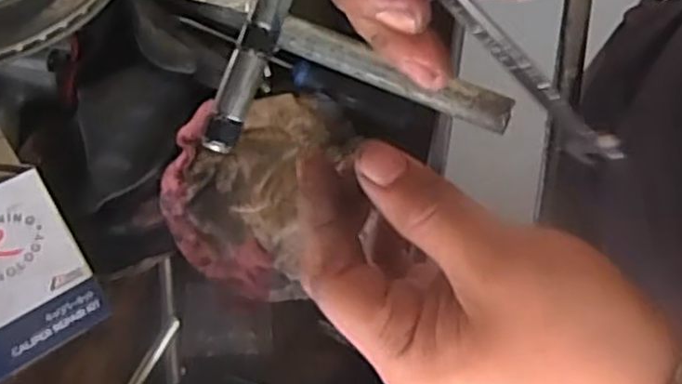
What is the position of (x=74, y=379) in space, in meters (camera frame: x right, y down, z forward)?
(-0.185, 0.130, 0.528)

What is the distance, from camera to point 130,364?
52.5 cm

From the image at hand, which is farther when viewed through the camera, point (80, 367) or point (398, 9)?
point (80, 367)

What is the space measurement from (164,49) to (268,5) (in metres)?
0.34

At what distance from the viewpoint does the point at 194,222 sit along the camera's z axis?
20.35 inches

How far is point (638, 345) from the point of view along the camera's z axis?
23.0cm

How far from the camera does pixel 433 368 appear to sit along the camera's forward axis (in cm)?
23.9

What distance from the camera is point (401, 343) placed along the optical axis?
24.1cm

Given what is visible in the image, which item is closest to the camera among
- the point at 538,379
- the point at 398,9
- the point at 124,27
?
the point at 398,9

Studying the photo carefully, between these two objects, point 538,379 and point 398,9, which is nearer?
point 398,9

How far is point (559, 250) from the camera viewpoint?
0.24m

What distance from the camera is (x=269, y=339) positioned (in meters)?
0.53

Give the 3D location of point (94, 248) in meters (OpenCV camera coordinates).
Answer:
(-0.172, 0.039, 0.520)

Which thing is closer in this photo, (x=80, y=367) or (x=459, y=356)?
(x=459, y=356)

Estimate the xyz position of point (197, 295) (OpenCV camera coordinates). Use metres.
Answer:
(-0.102, 0.072, 0.530)

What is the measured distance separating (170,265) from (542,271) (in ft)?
1.16

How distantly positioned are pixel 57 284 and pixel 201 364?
4.36 inches

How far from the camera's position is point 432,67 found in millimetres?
220

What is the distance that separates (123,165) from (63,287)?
8.8 cm

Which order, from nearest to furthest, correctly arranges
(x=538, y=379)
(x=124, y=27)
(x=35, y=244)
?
(x=538, y=379) → (x=35, y=244) → (x=124, y=27)

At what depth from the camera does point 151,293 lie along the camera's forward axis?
54.2 centimetres

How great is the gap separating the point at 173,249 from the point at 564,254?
1.165 ft

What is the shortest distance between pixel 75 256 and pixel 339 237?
30.0 centimetres
